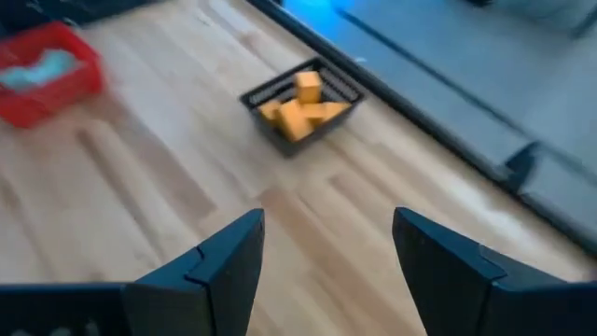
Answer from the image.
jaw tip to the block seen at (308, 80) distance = 365 millimeters
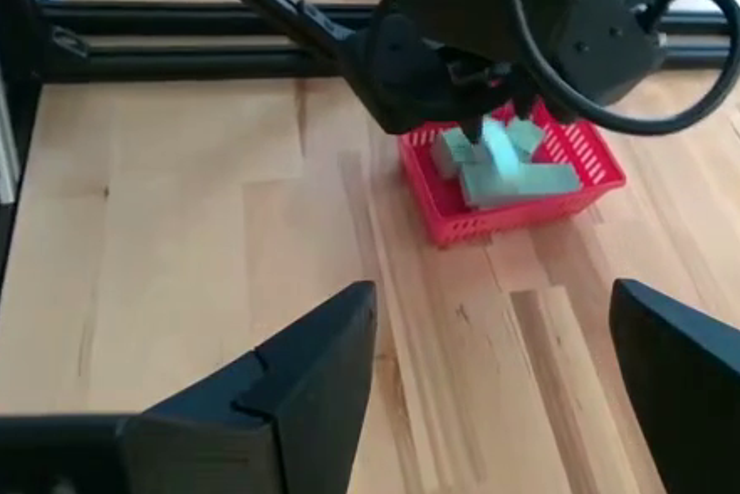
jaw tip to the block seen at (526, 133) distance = 342 millimeters
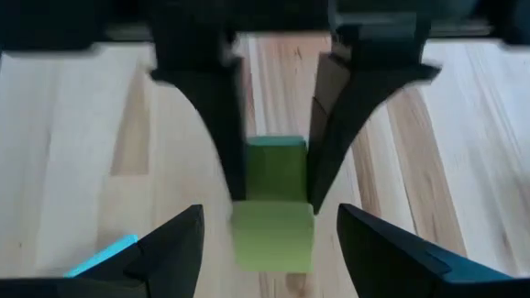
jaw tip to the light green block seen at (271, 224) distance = 3 millimeters
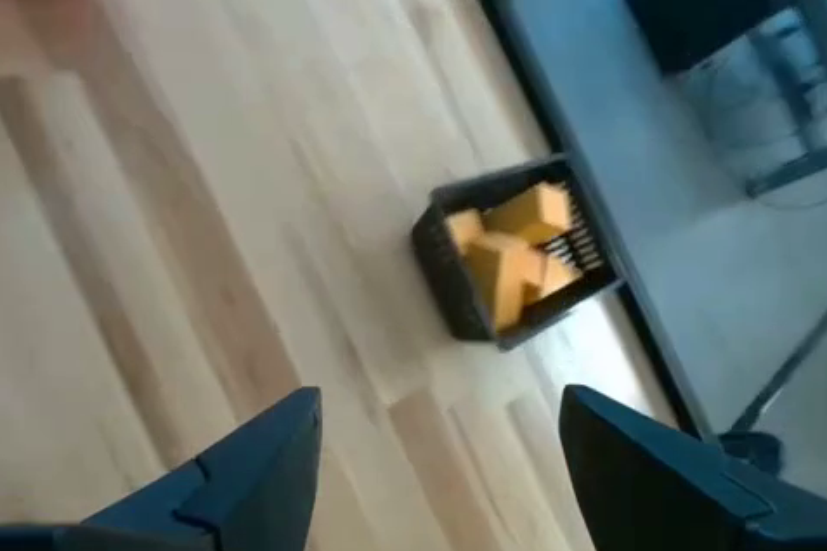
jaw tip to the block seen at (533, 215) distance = 318 millimeters
